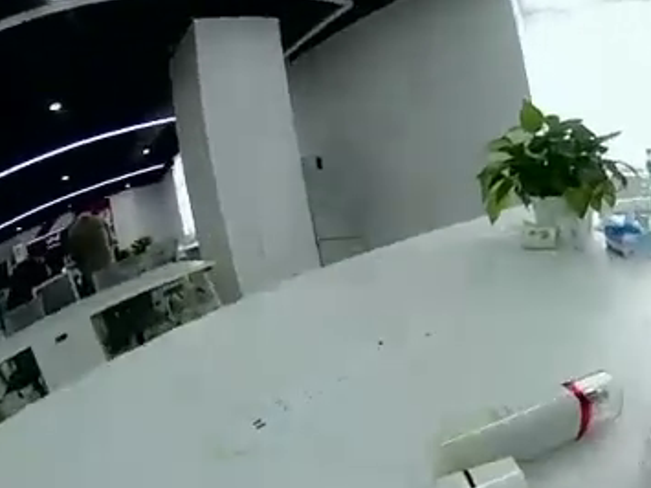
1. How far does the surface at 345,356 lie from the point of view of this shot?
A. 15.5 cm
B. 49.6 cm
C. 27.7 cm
B
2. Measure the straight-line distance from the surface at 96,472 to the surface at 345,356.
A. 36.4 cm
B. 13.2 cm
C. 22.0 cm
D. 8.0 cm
A
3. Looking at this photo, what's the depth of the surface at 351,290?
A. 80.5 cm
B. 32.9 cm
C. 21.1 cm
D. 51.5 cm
A
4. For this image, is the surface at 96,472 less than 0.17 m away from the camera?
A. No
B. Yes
A
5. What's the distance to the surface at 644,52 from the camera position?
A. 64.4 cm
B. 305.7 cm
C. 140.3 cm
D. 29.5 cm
C
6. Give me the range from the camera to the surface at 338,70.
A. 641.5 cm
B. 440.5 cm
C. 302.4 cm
C
